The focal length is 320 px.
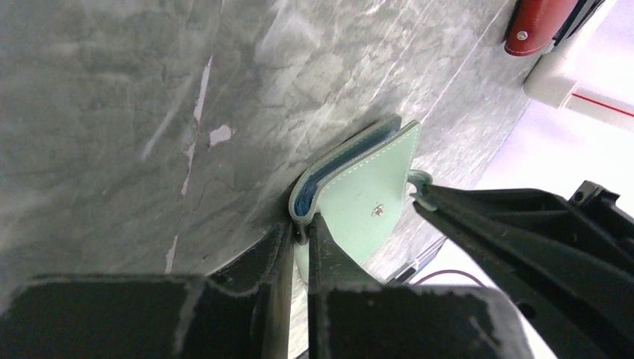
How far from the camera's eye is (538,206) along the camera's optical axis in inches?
7.74

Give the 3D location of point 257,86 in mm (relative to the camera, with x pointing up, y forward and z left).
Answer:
(28, 96, 17)

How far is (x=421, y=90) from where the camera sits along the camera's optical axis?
0.595 feet

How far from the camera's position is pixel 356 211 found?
0.166 meters

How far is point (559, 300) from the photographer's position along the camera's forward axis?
15.4cm

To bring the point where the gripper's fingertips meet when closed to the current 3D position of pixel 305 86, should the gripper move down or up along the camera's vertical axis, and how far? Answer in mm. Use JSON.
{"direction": "up", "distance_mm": 50}

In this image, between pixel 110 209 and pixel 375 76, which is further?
pixel 375 76

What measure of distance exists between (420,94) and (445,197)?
62 mm

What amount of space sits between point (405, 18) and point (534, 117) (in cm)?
57.4

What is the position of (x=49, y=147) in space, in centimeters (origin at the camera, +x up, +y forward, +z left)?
(0.7, 6.5, 5.5)

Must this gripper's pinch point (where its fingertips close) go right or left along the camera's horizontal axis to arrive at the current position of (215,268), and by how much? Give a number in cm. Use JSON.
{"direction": "left", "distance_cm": 3.6}

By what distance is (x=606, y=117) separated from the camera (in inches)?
13.31

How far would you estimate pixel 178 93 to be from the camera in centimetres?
7.9

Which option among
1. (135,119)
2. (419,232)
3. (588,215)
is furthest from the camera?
(419,232)

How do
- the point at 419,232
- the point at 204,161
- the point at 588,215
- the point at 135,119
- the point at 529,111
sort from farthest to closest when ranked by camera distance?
1. the point at 529,111
2. the point at 419,232
3. the point at 588,215
4. the point at 204,161
5. the point at 135,119

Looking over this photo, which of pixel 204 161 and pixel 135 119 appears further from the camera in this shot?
pixel 204 161

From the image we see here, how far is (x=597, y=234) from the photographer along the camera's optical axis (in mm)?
162

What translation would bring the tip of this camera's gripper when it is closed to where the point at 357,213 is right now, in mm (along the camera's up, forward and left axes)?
(1, 20, -28)

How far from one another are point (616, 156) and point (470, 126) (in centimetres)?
38.4

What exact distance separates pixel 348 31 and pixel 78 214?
0.097 m

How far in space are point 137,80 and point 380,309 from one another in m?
0.069

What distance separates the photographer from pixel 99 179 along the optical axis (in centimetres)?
7.6

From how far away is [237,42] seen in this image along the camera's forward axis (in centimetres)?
8.3

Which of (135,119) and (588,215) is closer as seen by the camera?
(135,119)

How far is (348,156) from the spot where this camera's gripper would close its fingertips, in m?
0.036

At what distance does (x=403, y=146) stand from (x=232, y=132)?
91mm

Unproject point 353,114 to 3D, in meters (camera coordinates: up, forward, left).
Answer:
(0.030, 0.144, -0.017)
